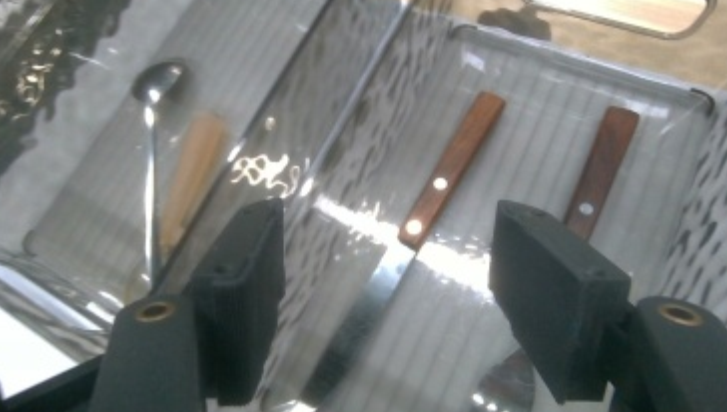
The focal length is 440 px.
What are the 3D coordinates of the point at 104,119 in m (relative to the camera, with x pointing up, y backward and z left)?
(0.059, -0.285, 0.174)

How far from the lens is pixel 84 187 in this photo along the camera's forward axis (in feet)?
0.90

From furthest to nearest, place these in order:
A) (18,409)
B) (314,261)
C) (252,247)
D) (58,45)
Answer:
(58,45), (314,261), (252,247), (18,409)

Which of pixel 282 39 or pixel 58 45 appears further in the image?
pixel 282 39

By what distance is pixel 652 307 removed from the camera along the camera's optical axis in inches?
2.62

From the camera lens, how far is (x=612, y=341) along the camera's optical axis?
0.229ft

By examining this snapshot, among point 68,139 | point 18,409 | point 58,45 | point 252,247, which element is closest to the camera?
point 18,409

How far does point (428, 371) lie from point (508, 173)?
11.3 cm

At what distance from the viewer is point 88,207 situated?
269mm

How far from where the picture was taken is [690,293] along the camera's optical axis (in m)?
0.18

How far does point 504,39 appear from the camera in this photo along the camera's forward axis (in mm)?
267

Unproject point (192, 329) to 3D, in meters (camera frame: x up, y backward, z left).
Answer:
(-0.018, -0.062, 0.025)

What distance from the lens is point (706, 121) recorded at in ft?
0.77

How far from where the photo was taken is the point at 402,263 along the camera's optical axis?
23.0cm

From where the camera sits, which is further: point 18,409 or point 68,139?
point 68,139

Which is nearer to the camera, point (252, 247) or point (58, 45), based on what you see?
point (252, 247)

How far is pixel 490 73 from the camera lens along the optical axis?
262mm

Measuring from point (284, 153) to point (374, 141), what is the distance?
0.04m

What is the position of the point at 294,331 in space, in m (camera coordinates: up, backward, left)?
(-0.066, -0.227, 0.036)

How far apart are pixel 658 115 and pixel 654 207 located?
0.176 feet

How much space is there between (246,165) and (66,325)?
0.343 ft

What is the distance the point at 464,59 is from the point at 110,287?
0.826ft

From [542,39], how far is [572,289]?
9.02 inches
